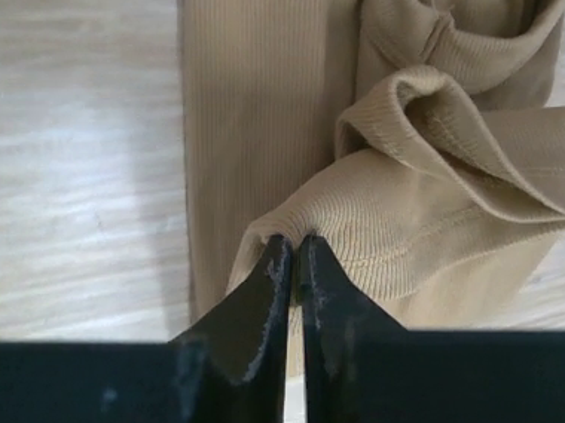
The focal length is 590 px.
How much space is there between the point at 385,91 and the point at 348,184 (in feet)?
0.090

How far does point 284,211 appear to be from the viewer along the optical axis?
0.151 meters

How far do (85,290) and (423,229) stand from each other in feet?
0.421

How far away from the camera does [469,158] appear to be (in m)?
0.167

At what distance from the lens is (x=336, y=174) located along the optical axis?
0.164 m

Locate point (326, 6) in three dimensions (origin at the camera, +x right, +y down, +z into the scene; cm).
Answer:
(1.5, -7.1, 19.7)

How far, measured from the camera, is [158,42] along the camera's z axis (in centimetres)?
18.5

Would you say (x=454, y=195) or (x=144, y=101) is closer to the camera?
(x=454, y=195)

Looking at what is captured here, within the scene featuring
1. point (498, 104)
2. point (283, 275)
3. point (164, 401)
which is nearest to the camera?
point (164, 401)

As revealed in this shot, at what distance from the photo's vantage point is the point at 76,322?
23.0 centimetres

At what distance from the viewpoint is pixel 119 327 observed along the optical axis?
239 millimetres

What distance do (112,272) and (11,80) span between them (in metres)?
0.081

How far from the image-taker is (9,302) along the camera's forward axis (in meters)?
0.215

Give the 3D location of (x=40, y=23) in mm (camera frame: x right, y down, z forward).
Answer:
(-70, -55, 169)

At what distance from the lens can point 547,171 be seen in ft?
0.580

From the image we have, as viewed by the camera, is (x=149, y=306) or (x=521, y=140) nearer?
(x=521, y=140)

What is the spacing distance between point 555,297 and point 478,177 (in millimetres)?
221

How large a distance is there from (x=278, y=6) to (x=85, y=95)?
2.70 inches

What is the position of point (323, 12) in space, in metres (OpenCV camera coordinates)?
(0.014, -0.069, 0.197)

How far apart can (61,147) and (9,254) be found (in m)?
0.044

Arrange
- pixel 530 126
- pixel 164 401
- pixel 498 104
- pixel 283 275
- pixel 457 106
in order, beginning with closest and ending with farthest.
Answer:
pixel 164 401, pixel 283 275, pixel 457 106, pixel 530 126, pixel 498 104

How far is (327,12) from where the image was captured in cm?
19.9
